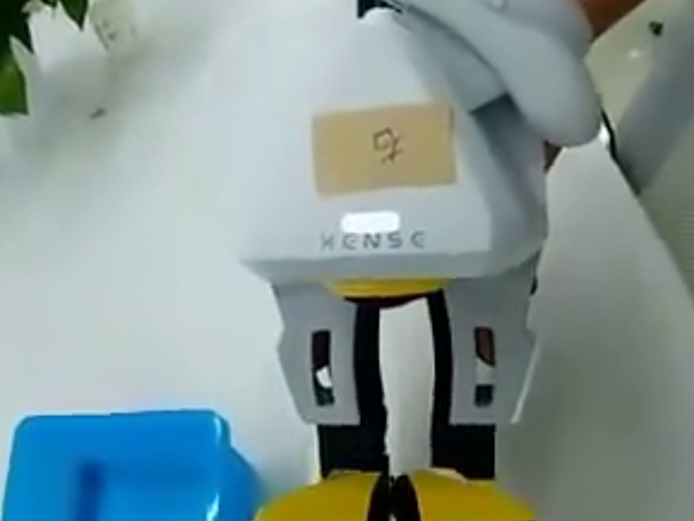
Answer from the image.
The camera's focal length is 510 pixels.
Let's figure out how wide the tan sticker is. Just about 0.6 in.
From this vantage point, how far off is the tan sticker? Roughly 3.5 in.
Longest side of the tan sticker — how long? Approximately 1.0 in.
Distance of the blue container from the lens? The blue container sits about 8.4 in away.
